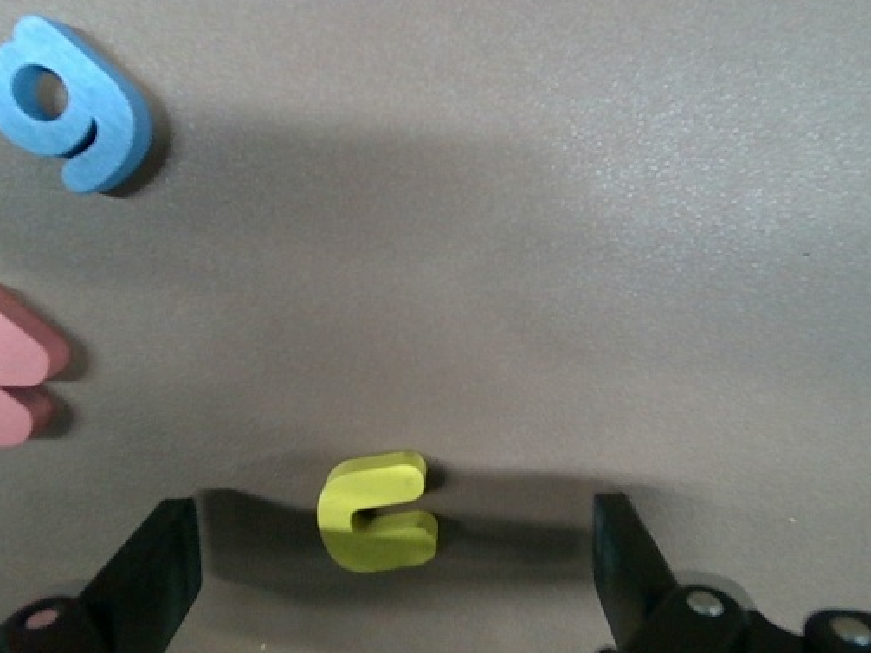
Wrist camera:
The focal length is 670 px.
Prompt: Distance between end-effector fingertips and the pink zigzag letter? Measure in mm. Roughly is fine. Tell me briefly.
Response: 91 mm away.

